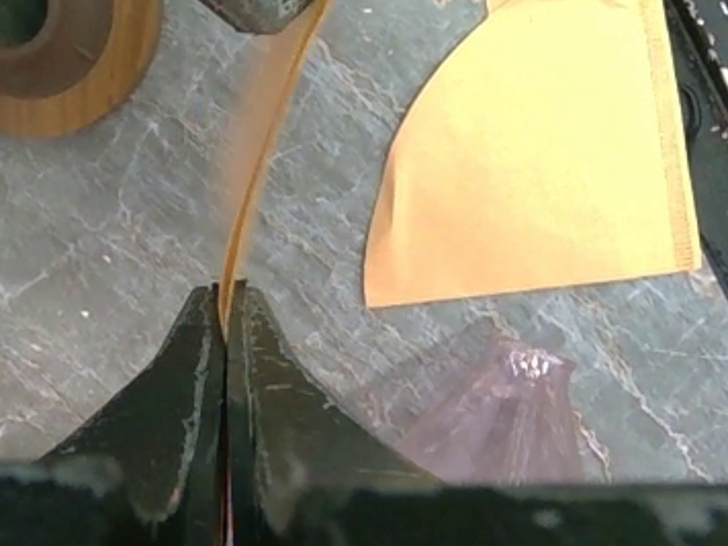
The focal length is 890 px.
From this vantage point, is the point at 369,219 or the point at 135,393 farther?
the point at 369,219

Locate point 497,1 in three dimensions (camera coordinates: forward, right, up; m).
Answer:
(0.305, 0.045, 0.094)

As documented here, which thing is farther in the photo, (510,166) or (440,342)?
(440,342)

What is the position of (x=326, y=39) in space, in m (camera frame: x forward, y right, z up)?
(0.312, -0.014, 0.084)

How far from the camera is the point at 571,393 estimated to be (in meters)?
0.345

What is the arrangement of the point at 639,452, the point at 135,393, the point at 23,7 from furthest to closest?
the point at 639,452, the point at 23,7, the point at 135,393

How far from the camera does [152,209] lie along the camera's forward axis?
33.4cm

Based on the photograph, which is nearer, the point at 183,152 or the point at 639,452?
the point at 183,152

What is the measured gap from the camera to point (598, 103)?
31.3 cm

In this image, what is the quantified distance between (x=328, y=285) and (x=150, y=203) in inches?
2.96

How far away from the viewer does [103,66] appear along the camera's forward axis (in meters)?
0.305

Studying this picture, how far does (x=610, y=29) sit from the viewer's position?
30.5cm

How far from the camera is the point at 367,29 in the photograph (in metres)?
0.310

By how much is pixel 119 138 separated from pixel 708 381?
0.767ft

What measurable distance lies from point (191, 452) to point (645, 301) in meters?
0.279

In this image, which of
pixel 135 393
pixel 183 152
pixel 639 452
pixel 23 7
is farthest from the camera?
pixel 639 452

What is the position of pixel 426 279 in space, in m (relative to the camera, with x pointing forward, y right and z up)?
(0.334, 0.022, -0.002)

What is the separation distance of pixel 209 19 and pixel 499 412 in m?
0.182

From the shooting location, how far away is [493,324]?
33.9 cm

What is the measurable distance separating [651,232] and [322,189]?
0.116 meters

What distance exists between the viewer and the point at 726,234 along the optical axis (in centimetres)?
32.9

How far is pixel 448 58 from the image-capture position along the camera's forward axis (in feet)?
1.017

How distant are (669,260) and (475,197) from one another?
7.1cm
